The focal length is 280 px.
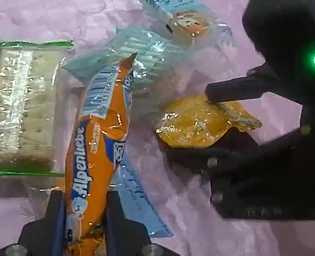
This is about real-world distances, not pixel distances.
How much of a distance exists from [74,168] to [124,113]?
34 mm

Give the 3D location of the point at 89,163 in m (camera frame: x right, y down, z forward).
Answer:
(-0.026, 0.014, 0.106)

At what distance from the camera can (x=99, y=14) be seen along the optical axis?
0.277m

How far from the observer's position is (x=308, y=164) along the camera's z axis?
0.414 feet

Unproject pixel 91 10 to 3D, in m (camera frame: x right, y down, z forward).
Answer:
(-0.067, -0.130, 0.277)

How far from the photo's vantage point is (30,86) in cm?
19.1

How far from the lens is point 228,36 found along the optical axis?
279mm

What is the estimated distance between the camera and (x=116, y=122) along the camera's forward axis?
11.9 centimetres

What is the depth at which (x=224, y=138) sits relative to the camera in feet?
0.727

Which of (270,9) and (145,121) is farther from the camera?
(145,121)

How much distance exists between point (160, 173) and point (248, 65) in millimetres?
181

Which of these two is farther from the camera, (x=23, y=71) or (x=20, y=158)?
(x=23, y=71)

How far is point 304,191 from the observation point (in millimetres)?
118

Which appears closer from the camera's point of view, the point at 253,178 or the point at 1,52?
the point at 253,178

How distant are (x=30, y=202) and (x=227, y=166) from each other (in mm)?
126

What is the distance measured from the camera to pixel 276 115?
277mm
